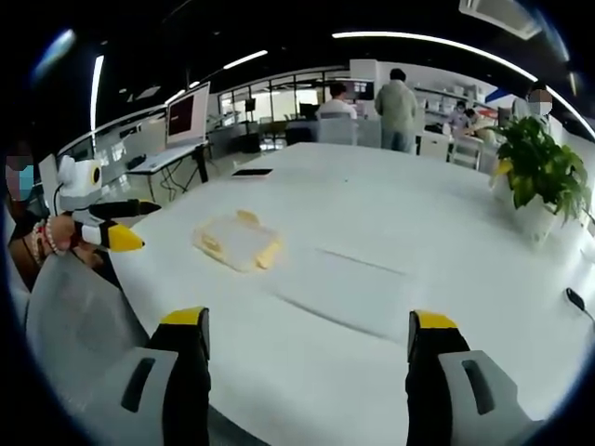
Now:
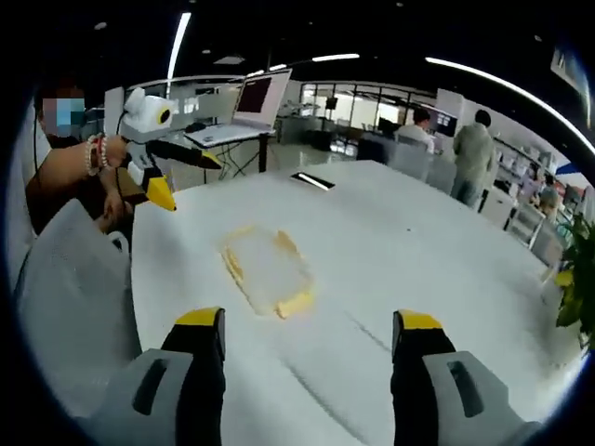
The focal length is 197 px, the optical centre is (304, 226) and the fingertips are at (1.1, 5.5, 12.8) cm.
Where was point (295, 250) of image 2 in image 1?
[255, 219]
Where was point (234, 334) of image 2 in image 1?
[226, 295]
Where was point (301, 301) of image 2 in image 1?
[274, 251]
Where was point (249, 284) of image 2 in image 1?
[228, 256]
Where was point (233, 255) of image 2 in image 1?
[209, 238]
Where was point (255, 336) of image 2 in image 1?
[244, 288]
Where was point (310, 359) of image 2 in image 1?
[298, 287]
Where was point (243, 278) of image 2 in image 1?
[222, 252]
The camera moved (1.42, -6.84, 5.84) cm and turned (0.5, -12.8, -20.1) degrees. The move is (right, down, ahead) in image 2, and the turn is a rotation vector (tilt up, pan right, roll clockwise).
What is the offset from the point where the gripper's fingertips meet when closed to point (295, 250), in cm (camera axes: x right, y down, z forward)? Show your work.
Match in image 1: (255, 219)
Lens distortion: small
With the camera's turn undone = (255, 219) rotated by (-0.5, 12.8, 20.1) degrees = (304, 212)
Shift in y = 212 - 250 = -38 px
Pixels from centre = 212 - 226 = -14 px
Depth = (focal length * move down - pixels from centre * move ahead) / shift = (197 * (-6.84) - (-14) * 5.84) / (-38) = (-1347.48 - (-81.76)) / (-38) = -1265.72 / (-38) = 33.3 cm
Right of the camera = (x - centre x) * depth / focal length = (295 - 304) * 33.3 / 197 = -1.5 cm
Down from the camera = (y - centre y) * depth / focal length = (250 - 226) * 33.3 / 197 = 4.1 cm
Offset = (right, down, depth) - fingertips = (-1.5, 4.1, 33.3) - (1.1, 5.5, 12.8) = (-2.6, -1.4, 20.5) cm
Is that point where the fingertips would close? no
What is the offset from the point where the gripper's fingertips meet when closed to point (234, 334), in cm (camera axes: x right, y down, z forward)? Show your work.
Match in image 1: (226, 295)
Lens distortion: too large to triangulate
Estimated depth: about 20.8 cm
Right of the camera: about -8.7 cm
Down from the camera: about 13.5 cm
Offset = (right, down, depth) - fingertips = (-8.7, 13.5, 20.8) - (1.1, 5.5, 12.8) = (-9.8, 8.0, 8.0) cm
Is that point where the fingertips would close? no
